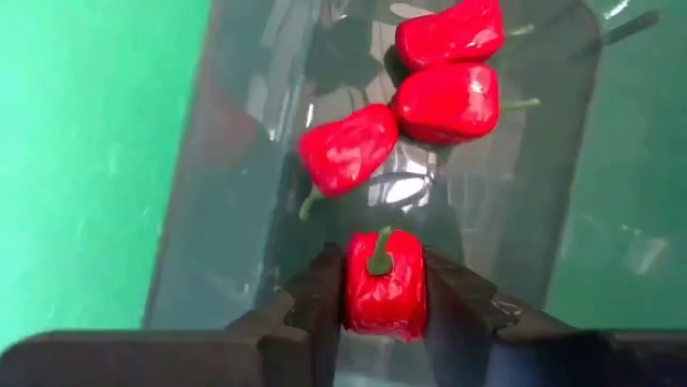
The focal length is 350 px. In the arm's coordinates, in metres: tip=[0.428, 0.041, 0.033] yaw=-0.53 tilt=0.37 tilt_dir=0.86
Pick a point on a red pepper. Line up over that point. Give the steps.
Red pepper: pixel (383, 282)
Spot straight below the gripper: (378, 257)
Error right in the image ≈ -0.002 m
Error up in the image ≈ -0.004 m
Image right, in the arm's axes = (cos(yaw), sin(yaw)) = (cos(-0.53), sin(-0.53)) = (0.863, -0.506)
Image up, in the arm's axes = (-sin(yaw), cos(yaw)) = (0.506, 0.863)
Move = error right · image right + error up · image up = -0.002 · (0.863, -0.506) + (-0.004) · (0.506, 0.863) = (-0.004, -0.002) m
Goal = tip + move = (0.428, 0.041) + (-0.004, -0.002) = (0.424, 0.039) m
Length of the move = √((-0.004)² + (-0.002)²) = 0.004 m
Lined up before moving (within 0.02 m)? 0.004 < 0.02, so yes
